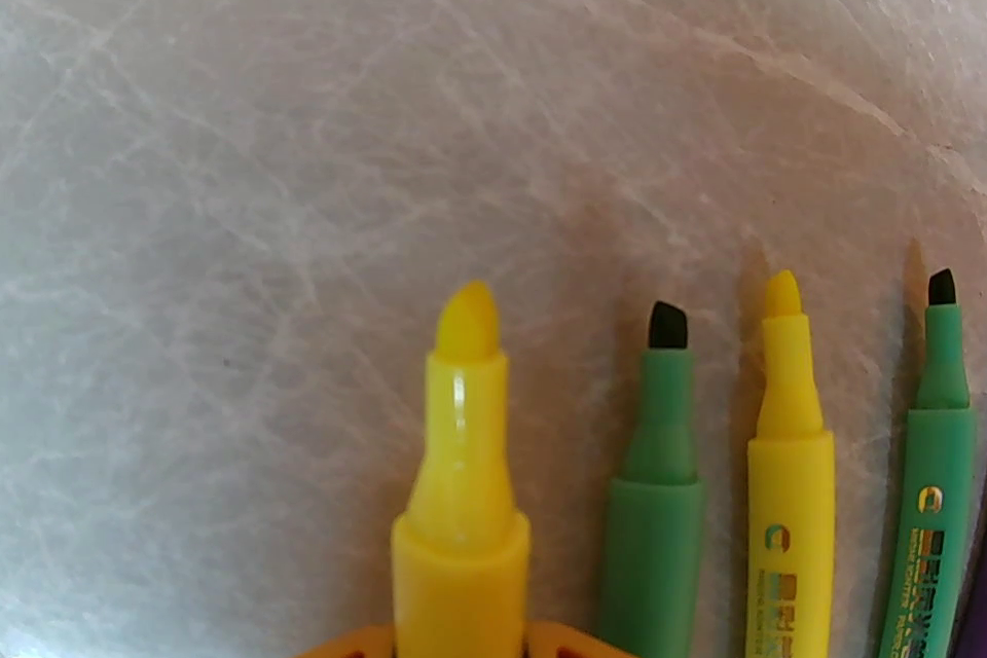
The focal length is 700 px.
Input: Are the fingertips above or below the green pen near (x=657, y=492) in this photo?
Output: below
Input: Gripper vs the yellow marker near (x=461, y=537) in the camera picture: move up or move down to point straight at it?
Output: up
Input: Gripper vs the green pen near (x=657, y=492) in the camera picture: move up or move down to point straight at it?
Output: up
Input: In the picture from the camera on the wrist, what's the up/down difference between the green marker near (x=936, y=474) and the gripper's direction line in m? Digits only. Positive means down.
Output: -0.010
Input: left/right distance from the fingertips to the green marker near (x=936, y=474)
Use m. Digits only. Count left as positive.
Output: -0.089
